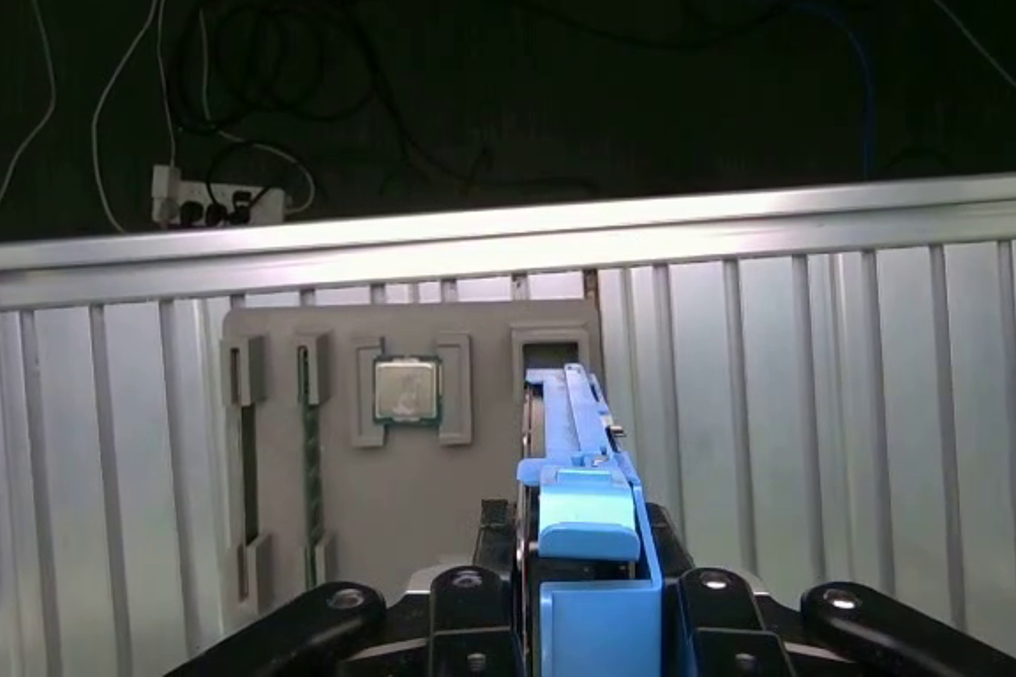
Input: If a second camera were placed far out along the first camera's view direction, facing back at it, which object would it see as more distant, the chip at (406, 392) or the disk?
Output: the disk
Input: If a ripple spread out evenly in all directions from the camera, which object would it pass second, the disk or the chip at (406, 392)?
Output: the chip
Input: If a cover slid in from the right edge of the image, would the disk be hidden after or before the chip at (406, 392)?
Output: before
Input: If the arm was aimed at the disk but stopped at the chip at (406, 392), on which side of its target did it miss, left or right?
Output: left
